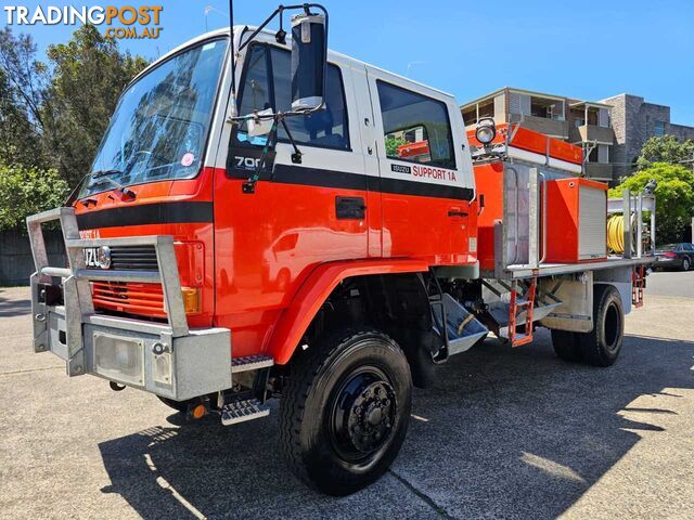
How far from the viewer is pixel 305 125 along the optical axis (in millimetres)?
3094

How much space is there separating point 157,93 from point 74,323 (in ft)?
4.98

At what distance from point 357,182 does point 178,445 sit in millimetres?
2458

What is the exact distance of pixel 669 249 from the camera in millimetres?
24891

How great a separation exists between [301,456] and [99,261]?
166 centimetres

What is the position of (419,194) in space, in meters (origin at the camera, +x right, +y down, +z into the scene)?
(0.53, -0.49, 3.77)

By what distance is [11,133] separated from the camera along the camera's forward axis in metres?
25.8

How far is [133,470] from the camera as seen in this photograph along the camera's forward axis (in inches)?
139

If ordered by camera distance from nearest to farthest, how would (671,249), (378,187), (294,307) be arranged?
(294,307)
(378,187)
(671,249)

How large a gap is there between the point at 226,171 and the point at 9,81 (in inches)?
1199

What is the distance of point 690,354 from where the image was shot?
6.95m

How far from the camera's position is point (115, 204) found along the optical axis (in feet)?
9.75

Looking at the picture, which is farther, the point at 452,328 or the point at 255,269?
the point at 452,328

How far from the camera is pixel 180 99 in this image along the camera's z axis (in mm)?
3053

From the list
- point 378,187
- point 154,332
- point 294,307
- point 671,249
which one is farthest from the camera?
point 671,249

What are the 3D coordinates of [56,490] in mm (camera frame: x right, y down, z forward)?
(-1847, 1467, 3244)

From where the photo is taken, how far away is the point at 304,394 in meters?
2.92

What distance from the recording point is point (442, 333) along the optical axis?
4.04 m

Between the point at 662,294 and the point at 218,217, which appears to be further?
the point at 662,294

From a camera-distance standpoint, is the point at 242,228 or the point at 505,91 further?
the point at 505,91

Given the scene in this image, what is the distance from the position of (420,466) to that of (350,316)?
1133 mm

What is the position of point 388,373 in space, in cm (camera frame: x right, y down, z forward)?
(28, 75, 336)

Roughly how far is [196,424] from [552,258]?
168 inches
